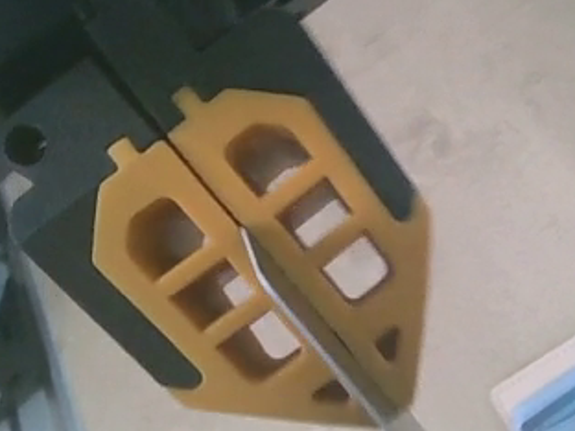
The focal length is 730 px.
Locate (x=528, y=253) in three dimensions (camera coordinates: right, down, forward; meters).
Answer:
(0.108, 0.017, 0.316)

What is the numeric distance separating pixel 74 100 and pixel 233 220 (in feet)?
0.09

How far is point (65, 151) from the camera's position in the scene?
0.11 meters

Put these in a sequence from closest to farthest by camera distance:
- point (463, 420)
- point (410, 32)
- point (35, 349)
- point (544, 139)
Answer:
point (463, 420), point (544, 139), point (410, 32), point (35, 349)

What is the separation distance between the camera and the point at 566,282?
11.83 inches

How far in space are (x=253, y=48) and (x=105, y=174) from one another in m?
0.03

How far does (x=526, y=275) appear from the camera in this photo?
0.31 meters

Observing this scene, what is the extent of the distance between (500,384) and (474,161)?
113 mm

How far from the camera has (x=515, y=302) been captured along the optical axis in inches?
12.18

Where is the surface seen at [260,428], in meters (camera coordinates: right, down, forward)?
(-0.012, 0.103, 0.352)

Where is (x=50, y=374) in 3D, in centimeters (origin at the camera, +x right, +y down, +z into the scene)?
(-13.9, 9.5, 44.4)

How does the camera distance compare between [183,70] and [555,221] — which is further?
[555,221]

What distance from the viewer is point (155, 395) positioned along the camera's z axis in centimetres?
39.6

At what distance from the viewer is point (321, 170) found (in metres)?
0.11

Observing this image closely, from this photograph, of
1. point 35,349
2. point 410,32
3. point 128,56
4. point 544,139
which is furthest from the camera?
point 35,349

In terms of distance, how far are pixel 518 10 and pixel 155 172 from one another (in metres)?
0.32

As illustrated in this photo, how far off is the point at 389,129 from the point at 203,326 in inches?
11.44

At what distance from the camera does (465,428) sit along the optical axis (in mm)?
297

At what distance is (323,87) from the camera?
108 millimetres

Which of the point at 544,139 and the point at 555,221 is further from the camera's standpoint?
the point at 544,139

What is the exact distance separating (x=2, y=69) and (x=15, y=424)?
15.08 inches

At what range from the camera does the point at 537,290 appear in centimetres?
30.7

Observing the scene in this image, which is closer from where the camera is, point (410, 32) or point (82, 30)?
point (82, 30)
